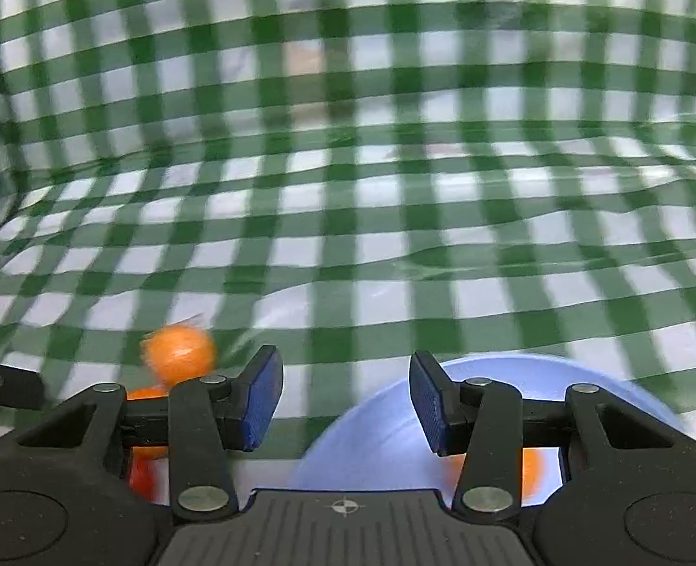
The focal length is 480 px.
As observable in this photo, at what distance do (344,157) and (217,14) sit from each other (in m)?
0.176

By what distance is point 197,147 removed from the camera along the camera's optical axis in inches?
17.17

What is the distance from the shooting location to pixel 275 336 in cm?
28.4

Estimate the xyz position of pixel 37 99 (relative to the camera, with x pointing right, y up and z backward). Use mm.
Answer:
(-324, 184, -398)

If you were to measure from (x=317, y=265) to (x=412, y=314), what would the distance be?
3.03 inches

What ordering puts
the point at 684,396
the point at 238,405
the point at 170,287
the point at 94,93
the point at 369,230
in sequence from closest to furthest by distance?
the point at 238,405
the point at 684,396
the point at 170,287
the point at 369,230
the point at 94,93

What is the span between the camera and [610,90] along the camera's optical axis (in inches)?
15.39

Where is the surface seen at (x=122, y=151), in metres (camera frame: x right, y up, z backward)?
(-0.229, 0.129, -0.437)

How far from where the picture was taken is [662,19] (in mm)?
338

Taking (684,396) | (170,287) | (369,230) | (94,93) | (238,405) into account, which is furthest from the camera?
(94,93)

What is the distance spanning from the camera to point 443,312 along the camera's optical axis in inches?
11.22

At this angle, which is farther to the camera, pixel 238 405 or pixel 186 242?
pixel 186 242

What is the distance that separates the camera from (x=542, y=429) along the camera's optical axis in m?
0.089

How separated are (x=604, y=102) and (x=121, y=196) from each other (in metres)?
0.477

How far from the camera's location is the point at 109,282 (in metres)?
0.328

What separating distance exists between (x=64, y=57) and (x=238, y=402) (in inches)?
17.82

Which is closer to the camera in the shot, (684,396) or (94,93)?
(684,396)

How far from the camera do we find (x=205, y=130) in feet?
1.403

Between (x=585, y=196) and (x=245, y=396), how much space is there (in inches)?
13.11

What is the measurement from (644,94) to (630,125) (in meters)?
0.036

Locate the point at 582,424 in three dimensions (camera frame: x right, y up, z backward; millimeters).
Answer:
(42, -26, -77)

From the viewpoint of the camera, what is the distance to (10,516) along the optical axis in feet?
0.153
